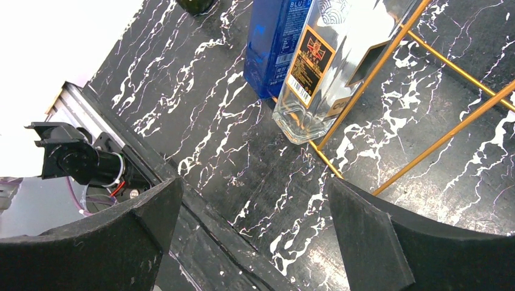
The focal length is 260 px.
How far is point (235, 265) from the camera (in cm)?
36.8
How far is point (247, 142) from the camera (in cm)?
40.6
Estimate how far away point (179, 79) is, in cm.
49.7
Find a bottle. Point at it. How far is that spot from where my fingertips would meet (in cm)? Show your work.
Where the fingertips would meet: pixel (244, 179), depth ≈ 14.9 cm
Bottle: pixel (351, 26), depth ≈ 21.5 cm
Forward = object depth − fingertip depth = 21.5 − 14.9 = 6.6 cm
Right of the fingertips ≈ 8.5 cm
Down from the fingertips ≈ -11.7 cm
Distance = √(forward² + right² + down²) = √(6.6² + 8.5² + (-11.7)²) = 15.9 cm
